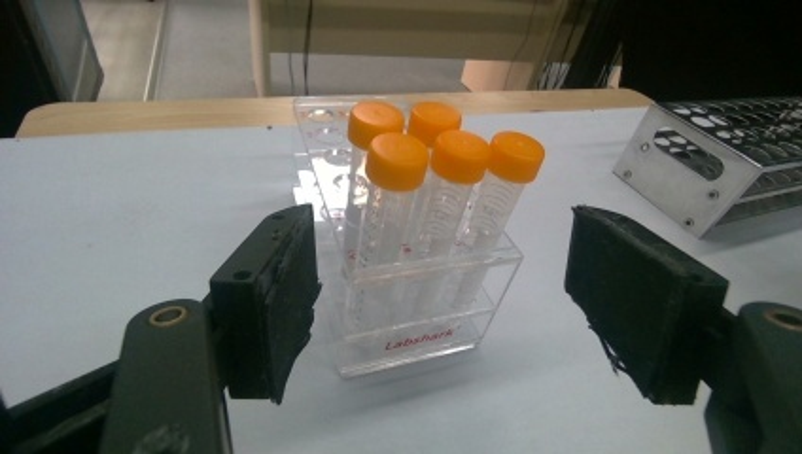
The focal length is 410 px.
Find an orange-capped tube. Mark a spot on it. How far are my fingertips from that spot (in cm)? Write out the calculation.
Where the fingertips would meet: pixel (437, 234), depth ≈ 11.2 cm
Orange-capped tube: pixel (435, 118), depth ≈ 16.0 cm
Ahead = object depth - fingertip depth = 16.0 - 11.2 = 4.8 cm
Right of the fingertips ≈ 0.4 cm
Down from the fingertips ≈ -4.4 cm
Total distance = √(ahead² + right² + down²) = √(4.8² + 0.4² + (-4.4)²) = 6.5 cm
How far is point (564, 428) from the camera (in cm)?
20.0
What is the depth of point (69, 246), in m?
0.237
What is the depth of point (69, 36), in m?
1.309
